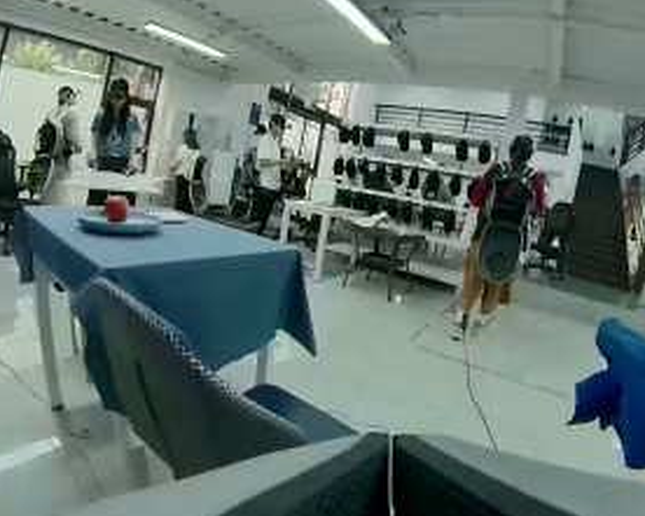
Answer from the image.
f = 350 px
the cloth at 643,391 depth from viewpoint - 0.2 m.
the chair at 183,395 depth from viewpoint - 0.4 m.
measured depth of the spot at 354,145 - 4.6 m.
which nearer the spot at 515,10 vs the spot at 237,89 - The spot at 515,10.
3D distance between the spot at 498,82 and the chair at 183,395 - 4.9 m.
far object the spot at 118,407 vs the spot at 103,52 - The spot at 103,52.
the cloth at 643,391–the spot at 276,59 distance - 5.8 m.
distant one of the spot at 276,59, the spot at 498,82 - The spot at 276,59.
